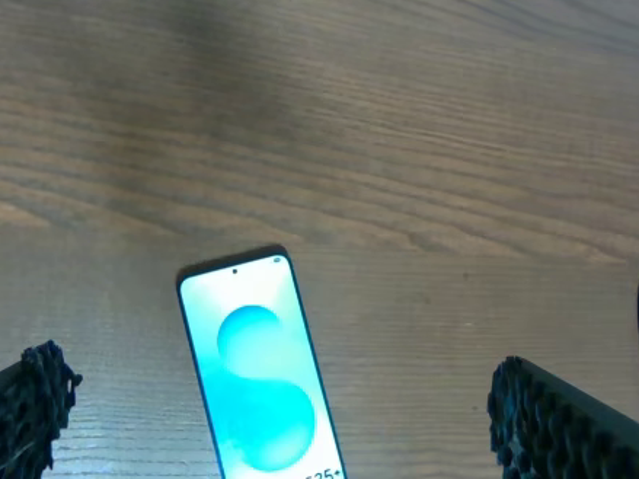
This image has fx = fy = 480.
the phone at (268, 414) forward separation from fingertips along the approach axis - 13.8 cm
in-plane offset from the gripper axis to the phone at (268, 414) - 0.7 cm to the left, 16.5 cm down
